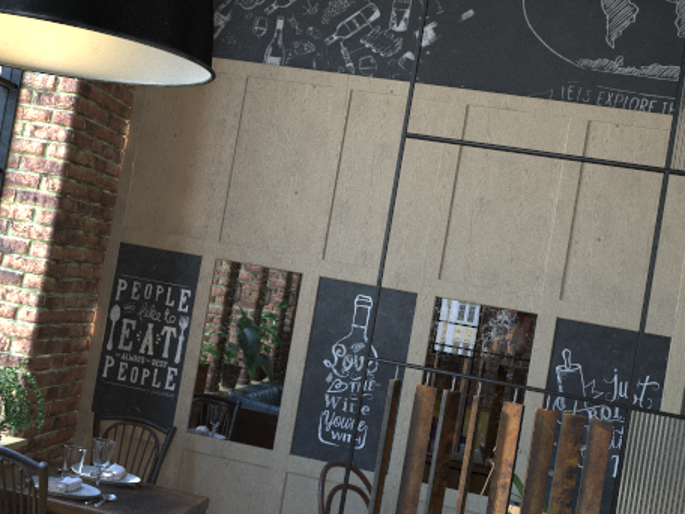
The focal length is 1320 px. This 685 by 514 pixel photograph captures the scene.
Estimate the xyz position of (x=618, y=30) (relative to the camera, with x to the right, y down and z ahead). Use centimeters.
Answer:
(111, -93, 571)

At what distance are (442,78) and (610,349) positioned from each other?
4.25 ft

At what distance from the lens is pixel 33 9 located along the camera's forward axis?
154 centimetres

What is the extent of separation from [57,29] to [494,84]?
3881 mm

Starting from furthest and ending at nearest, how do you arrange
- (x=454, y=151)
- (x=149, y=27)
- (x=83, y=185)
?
(x=454, y=151) → (x=83, y=185) → (x=149, y=27)

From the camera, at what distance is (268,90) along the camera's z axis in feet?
19.1

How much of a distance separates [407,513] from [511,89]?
2.35 m

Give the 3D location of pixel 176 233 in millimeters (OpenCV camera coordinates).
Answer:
(-726, -100, 5845)

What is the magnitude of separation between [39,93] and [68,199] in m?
0.44

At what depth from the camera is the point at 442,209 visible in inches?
226

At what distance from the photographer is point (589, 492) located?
154 inches

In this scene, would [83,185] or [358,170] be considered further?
[358,170]

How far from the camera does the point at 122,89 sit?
224 inches

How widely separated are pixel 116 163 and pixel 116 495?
1.63 meters

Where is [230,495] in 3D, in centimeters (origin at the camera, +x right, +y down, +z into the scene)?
(-48, 102, 577)

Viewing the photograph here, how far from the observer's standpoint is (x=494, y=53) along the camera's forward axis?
5.76 meters

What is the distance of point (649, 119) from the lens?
5660 millimetres

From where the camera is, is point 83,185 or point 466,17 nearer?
point 83,185

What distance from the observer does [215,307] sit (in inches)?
229

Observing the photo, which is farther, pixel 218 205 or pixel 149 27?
pixel 218 205

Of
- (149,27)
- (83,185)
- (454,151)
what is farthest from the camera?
(454,151)

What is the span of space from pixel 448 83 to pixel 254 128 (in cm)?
84

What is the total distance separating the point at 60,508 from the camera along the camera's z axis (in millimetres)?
4487
